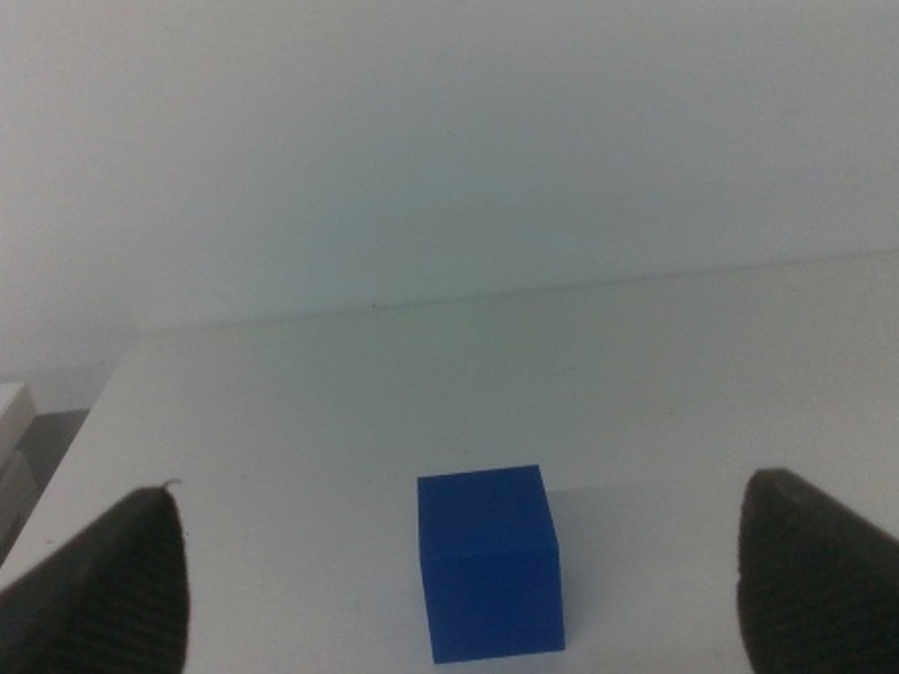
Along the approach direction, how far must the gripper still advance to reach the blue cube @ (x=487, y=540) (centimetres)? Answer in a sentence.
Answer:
In the pointing direction, the distance still to close between the jaws and the blue cube @ (x=487, y=540) is 17.0 cm.
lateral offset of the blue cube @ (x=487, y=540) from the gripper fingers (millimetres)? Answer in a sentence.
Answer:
Compared with the fingertips, the blue cube @ (x=487, y=540) sits off to the side by 15 mm to the right.
